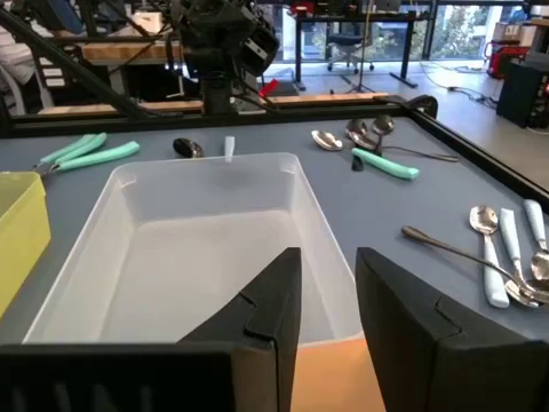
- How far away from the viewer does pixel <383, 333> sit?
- 3.2 in
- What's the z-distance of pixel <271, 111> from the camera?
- 27.6 in
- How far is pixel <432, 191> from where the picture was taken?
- 18.2 in
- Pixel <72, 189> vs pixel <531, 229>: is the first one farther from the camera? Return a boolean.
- true
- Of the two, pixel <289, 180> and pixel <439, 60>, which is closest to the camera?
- pixel <289, 180>
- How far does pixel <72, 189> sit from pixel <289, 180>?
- 11.0 in
